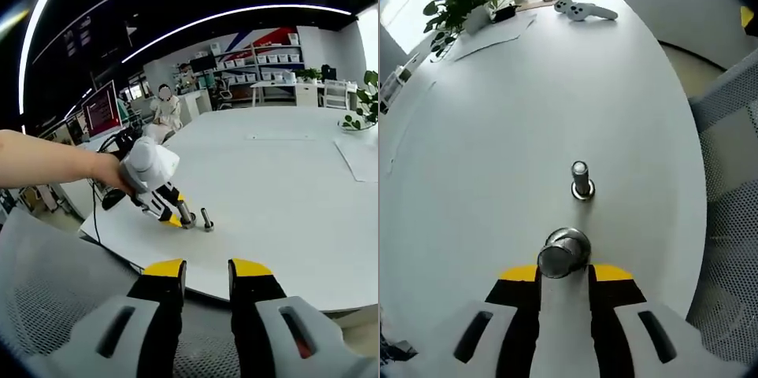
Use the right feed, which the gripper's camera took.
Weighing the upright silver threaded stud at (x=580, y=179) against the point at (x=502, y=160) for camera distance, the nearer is the upright silver threaded stud at (x=580, y=179).
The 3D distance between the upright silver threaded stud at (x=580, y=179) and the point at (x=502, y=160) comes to 10.9 centimeters.
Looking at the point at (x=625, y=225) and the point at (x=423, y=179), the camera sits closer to the point at (x=625, y=225).
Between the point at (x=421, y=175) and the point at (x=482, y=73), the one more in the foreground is the point at (x=421, y=175).
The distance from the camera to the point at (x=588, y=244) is 13.6 centimeters.
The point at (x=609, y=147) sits 16.0 centimeters from the camera.
